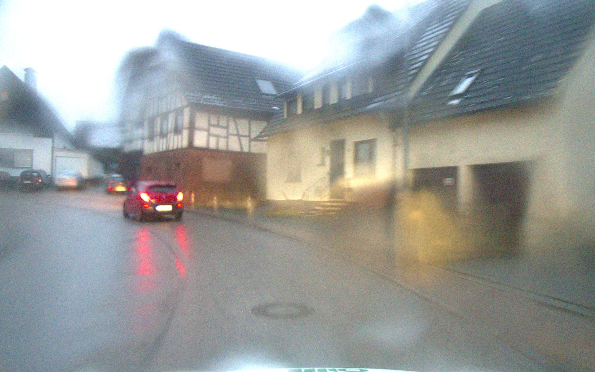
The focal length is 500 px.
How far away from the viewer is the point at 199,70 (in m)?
27.7

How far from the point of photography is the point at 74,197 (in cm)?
3773

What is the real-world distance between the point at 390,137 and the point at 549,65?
5.85 meters

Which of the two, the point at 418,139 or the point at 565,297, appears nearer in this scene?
the point at 565,297

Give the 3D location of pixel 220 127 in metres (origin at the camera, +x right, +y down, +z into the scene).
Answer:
(-4.34, -2.79, 26.42)

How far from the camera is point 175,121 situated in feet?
89.7

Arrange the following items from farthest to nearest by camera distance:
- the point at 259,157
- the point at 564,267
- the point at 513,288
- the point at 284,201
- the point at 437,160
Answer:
1. the point at 259,157
2. the point at 284,201
3. the point at 437,160
4. the point at 564,267
5. the point at 513,288

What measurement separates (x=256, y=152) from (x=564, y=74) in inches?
718

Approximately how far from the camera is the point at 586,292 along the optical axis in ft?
22.2

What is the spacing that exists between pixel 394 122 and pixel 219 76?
48.1ft

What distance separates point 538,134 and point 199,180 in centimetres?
1746

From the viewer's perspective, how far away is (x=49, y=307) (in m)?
6.69

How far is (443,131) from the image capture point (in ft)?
49.2

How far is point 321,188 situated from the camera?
838 inches

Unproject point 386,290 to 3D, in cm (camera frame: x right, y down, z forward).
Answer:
(124, 150, 736)

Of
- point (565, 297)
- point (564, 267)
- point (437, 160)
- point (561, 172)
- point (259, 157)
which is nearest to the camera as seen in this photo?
point (565, 297)

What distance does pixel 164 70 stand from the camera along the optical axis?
28752 mm

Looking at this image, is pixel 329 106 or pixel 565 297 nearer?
pixel 565 297

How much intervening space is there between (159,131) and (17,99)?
20.7m

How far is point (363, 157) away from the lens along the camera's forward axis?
63.3 feet

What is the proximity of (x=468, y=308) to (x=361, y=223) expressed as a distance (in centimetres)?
1233

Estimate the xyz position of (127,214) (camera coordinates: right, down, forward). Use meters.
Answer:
(-6.03, 1.03, 17.26)

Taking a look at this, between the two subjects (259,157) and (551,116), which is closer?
(551,116)
